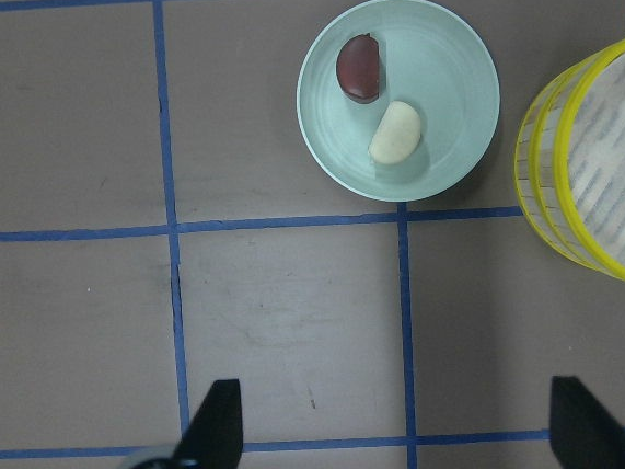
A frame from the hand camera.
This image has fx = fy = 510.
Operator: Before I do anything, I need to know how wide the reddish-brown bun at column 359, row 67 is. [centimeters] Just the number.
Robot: 4.2
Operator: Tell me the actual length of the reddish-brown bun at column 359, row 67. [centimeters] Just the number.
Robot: 6.2
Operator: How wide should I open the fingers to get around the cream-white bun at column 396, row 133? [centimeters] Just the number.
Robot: 4.1
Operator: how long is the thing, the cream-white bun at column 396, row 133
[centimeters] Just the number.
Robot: 6.2
